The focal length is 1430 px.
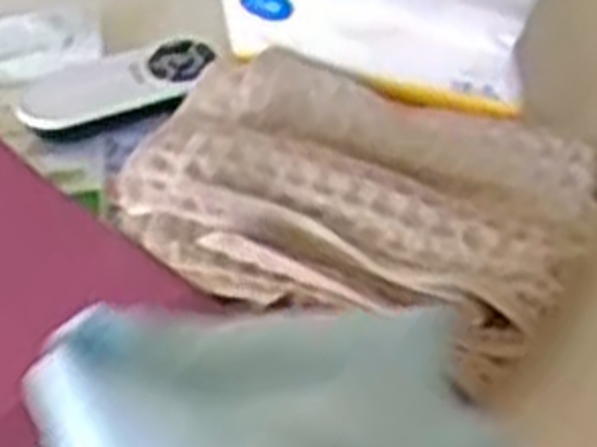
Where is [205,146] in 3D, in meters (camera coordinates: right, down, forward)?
(-0.044, -0.036, 0.675)

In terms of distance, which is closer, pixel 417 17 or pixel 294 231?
pixel 294 231

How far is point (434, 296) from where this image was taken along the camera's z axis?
0.617 metres

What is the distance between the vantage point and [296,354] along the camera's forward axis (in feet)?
1.142

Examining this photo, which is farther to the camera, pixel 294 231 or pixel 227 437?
pixel 294 231

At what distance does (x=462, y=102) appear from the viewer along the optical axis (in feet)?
2.382

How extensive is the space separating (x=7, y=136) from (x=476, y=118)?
246 millimetres

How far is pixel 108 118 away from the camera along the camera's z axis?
2.485ft

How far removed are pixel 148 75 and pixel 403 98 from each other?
13.7 cm

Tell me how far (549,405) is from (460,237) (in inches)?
11.15

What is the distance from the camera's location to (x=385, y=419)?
0.333 meters

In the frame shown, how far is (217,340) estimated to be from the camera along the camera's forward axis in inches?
13.79

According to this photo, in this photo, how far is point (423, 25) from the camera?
0.711 meters

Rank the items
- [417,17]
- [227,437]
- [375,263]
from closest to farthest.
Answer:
[227,437], [375,263], [417,17]

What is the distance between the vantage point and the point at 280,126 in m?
0.732

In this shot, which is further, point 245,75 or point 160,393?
point 245,75

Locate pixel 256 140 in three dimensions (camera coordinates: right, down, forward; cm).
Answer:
(-2.0, -3.9, 67.6)

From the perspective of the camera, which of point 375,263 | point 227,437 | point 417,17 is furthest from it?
point 417,17

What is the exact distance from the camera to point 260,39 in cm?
74.9

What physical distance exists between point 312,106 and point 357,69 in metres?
0.038

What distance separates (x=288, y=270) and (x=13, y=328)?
125 millimetres

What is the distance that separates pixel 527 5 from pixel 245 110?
0.151 metres

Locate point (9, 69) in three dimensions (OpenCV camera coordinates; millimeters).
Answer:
(-162, -86, 799)
